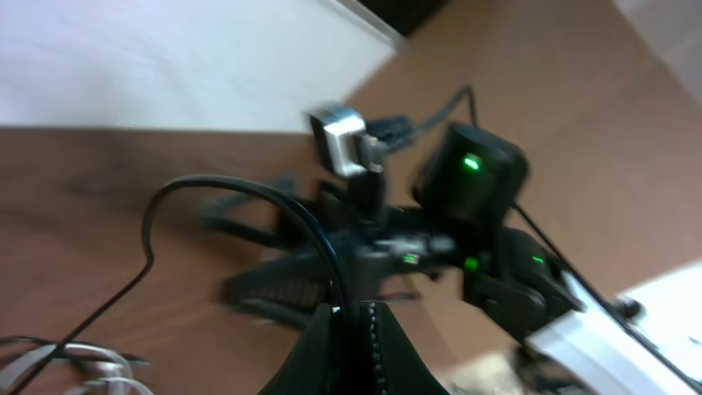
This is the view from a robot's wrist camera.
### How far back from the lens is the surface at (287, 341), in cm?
Approx. 61.1 cm.

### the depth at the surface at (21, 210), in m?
Approx. 0.429 m.

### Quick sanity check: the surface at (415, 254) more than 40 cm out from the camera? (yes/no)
No.

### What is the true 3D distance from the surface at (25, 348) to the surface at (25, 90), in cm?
Approx. 30.8 cm.

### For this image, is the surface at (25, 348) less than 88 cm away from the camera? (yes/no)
Yes.

